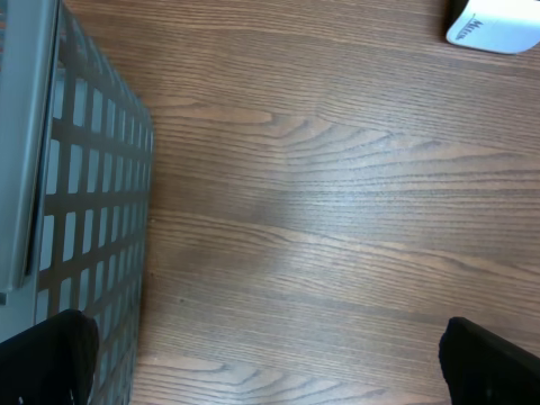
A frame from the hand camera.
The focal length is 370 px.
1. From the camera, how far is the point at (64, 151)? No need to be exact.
18 centimetres
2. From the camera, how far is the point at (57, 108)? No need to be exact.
17 centimetres
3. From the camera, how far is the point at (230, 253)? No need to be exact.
41 centimetres
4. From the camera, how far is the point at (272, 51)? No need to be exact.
41 centimetres
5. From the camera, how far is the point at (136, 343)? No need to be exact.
42 centimetres
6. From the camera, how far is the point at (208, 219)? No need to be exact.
41 centimetres
